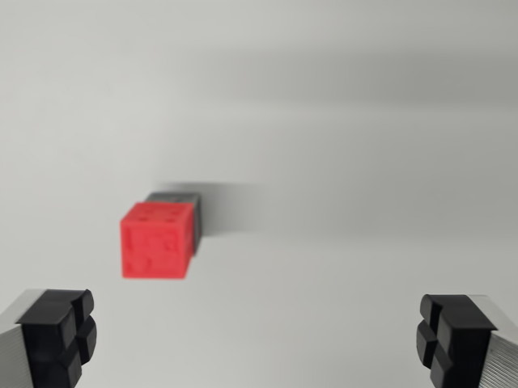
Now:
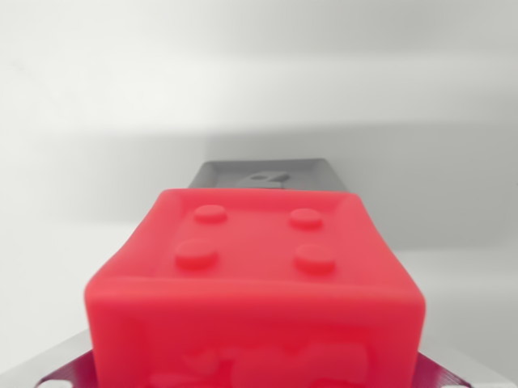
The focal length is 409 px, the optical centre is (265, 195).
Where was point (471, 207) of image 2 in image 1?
[258, 212]
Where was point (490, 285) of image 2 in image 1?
[270, 245]
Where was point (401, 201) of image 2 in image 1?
[231, 209]
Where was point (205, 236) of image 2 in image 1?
[139, 217]
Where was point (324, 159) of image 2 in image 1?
[198, 193]
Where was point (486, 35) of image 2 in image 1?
[256, 148]
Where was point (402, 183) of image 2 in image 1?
[230, 202]
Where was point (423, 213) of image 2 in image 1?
[240, 214]
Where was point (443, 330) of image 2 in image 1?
[253, 264]
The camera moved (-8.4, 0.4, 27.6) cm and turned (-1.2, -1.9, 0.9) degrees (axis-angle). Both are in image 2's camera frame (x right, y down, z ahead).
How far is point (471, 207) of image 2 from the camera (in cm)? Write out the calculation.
In image 1: (258, 212)
Lens distortion: small
Without the rotation = (258, 212) rotated by (1.2, 1.9, -0.9) degrees = (272, 203)
Parallax in x = 272 − 471 = -199 px
Pixels from centre = 272 − 265 = 7 px
Depth = (focal length × move right − pixels from centre × move ahead) ÷ parallax = (409 × (-8.4) − 7 × 27.6) ÷ (-199) = (-3435.6 − 193.2) ÷ (-199) = -3628.8 ÷ (-199) = 18.2 cm
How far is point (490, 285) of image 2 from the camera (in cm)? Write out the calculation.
In image 1: (270, 245)
Lens distortion: small
Without the rotation = (270, 245) rotated by (1.2, 1.9, -0.9) degrees = (284, 236)
Parallax in x = 284 − 490 = -206 px
Pixels from centre = 284 − 265 = 19 px
Depth = (focal length × move right − pixels from centre × move ahead) ÷ parallax = (409 × (-8.4) − 19 × 27.6) ÷ (-206) = (-3435.6 − 524.4) ÷ (-206) = -3960 ÷ (-206) = 19.2 cm
